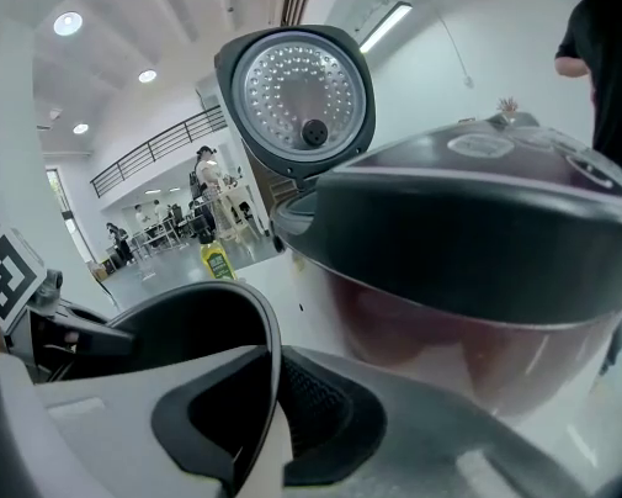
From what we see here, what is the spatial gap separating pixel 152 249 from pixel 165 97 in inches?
177.20

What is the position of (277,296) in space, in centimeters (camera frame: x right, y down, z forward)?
(-7.0, 10.3, 38.8)

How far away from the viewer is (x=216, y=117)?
14.224 ft

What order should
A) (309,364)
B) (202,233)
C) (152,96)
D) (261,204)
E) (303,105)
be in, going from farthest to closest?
(152,96)
(261,204)
(202,233)
(303,105)
(309,364)

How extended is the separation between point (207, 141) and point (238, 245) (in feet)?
13.769

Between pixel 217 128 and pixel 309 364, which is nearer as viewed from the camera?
pixel 309 364

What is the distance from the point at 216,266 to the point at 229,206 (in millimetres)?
2101

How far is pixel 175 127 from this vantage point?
3982 millimetres

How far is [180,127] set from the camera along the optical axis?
13.277ft

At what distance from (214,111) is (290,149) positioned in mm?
6164

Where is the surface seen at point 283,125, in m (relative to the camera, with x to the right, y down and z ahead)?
(-0.038, -0.206, 0.275)

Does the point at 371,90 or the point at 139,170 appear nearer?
the point at 371,90

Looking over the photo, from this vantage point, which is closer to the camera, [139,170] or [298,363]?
[298,363]

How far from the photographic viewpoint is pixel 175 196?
14.140ft

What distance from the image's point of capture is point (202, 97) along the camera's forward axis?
398.6 centimetres

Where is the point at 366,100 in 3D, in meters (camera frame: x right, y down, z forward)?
(0.112, -0.271, 0.293)

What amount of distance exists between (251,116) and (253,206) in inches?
92.39

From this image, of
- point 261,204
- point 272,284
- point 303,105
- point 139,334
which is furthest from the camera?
point 261,204

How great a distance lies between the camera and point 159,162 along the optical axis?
4079 millimetres

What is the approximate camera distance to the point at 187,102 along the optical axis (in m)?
3.844

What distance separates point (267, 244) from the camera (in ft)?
7.474

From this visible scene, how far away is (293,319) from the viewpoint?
1.043ft

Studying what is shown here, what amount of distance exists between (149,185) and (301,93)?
6.367 m
